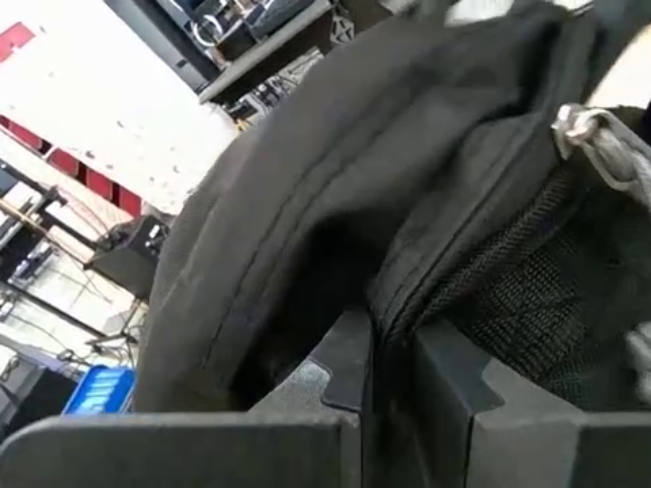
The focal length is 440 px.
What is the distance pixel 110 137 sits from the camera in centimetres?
374.4

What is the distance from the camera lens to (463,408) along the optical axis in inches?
2.47

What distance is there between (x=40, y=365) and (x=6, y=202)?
37.77 inches

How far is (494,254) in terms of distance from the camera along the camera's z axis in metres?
0.093

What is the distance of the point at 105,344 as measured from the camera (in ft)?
9.946

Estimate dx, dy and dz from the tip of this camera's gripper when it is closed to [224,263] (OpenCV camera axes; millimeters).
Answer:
(-41, -15, 2)

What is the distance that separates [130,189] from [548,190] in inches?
162.41

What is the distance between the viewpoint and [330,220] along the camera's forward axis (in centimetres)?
9.9

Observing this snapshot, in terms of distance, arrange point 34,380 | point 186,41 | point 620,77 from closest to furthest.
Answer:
1. point 620,77
2. point 186,41
3. point 34,380

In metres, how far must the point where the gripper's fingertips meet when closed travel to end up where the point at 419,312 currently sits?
0.018

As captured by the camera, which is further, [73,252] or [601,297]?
[73,252]

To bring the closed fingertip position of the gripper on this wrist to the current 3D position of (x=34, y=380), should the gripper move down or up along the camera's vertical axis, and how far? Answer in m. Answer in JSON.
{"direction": "down", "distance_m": 0.668}

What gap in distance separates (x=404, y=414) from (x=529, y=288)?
4.1cm

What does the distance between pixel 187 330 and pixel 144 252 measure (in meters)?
2.609

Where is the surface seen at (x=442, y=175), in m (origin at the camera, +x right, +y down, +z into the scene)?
(0.027, -0.015, 0.098)

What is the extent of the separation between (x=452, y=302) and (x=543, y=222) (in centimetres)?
2.7

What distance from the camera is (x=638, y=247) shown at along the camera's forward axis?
0.344 feet

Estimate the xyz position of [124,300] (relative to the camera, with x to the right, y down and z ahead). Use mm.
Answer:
(-1438, 404, 3206)

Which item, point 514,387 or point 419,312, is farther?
point 419,312

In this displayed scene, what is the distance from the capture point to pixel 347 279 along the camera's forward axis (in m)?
0.106

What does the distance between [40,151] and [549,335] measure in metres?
4.026

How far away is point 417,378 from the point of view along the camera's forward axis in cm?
9.0

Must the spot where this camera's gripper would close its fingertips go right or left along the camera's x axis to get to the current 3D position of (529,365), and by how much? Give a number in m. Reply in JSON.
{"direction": "right", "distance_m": 0.033}

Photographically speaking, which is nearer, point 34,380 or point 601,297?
point 601,297

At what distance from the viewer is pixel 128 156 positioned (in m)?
3.827

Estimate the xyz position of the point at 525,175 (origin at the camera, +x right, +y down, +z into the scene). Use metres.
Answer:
(0.043, -0.015, 0.091)

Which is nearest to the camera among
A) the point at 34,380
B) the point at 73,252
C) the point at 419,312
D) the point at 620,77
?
the point at 419,312
